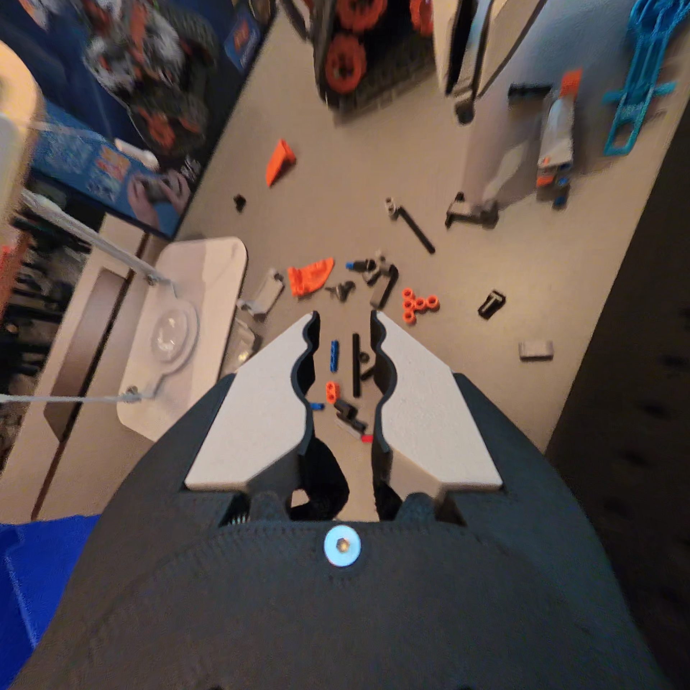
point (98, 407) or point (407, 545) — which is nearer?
point (407, 545)

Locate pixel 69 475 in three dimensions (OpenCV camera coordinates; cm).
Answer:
(-36.7, 17.4, 38.6)

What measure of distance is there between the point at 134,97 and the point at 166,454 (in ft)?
1.29

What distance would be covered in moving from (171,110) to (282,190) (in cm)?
16.7

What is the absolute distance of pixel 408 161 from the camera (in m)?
0.23

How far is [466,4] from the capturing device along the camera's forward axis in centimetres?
12.1

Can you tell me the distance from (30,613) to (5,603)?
12.1 cm

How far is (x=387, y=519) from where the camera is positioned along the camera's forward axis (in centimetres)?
18.2

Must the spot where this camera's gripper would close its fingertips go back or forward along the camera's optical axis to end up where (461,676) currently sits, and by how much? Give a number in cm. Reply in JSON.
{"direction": "back", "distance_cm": 11.5}

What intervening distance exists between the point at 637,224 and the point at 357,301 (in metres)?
0.16

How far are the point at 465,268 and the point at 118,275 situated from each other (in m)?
0.49

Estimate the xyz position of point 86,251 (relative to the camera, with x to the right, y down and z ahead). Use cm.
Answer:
(-115.0, -41.5, 129.0)

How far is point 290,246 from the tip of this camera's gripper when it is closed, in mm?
150

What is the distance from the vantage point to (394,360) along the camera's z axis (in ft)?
0.33

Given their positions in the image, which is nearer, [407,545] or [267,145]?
[407,545]

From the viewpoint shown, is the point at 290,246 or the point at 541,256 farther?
the point at 290,246

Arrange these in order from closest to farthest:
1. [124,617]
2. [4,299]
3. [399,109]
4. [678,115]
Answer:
[124,617] → [678,115] → [399,109] → [4,299]

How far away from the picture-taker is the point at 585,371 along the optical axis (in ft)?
0.47

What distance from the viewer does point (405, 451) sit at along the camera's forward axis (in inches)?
2.71

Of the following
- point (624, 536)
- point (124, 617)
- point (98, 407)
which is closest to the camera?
point (124, 617)

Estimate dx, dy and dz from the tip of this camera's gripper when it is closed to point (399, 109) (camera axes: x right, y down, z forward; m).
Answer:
(0.045, -0.179, 0.087)

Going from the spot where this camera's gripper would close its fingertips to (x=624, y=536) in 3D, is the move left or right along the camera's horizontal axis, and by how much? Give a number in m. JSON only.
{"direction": "right", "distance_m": 0.113}

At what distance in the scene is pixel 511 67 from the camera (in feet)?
0.66

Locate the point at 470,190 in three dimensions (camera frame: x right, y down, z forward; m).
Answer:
(0.085, -0.105, 0.197)

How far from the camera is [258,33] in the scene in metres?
0.35

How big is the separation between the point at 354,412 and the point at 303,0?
33.3 centimetres

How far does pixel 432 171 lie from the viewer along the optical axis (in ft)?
0.70
